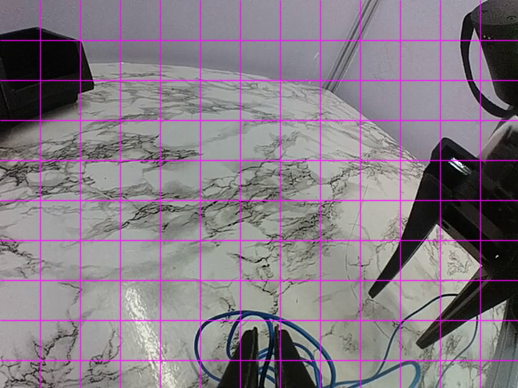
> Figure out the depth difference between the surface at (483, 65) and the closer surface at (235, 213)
21.7 cm.
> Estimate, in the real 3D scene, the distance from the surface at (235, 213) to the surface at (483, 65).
The distance is about 69.0 cm.
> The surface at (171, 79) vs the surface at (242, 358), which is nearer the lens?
The surface at (242, 358) is nearer the lens.
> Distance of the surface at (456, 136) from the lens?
Around 55.7 cm.
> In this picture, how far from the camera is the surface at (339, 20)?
65.9 cm.
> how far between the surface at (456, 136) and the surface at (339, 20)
46.0 cm
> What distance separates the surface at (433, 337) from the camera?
12.7 cm, roughly.
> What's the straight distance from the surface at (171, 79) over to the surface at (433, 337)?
I get 50.1 cm.
